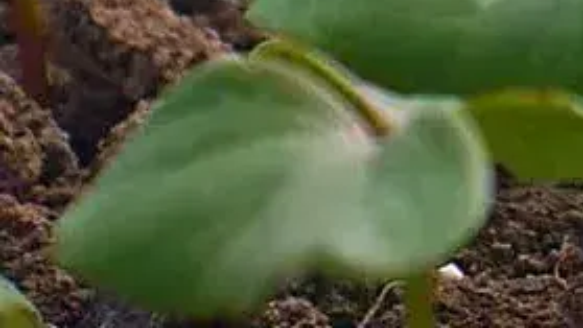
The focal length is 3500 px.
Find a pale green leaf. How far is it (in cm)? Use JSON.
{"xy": [274, 191], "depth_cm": 24.0}
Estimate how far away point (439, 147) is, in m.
0.242
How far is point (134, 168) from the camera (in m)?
0.247
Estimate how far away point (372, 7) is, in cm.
25.9
